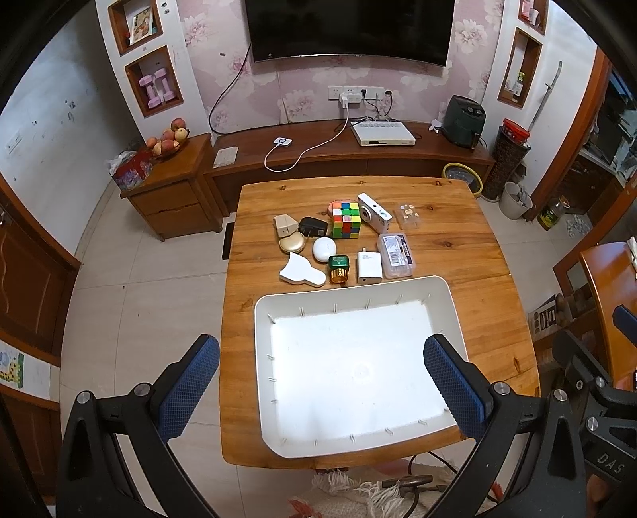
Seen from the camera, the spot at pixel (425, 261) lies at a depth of 479 millimeters.
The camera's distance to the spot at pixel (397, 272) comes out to 440 millimeters.
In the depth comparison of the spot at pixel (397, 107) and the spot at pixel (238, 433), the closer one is the spot at pixel (238, 433).
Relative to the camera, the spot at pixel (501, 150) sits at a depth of 1108 millimeters.
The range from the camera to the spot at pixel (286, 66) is 970 millimeters.
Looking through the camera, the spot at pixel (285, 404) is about 349 millimeters away.
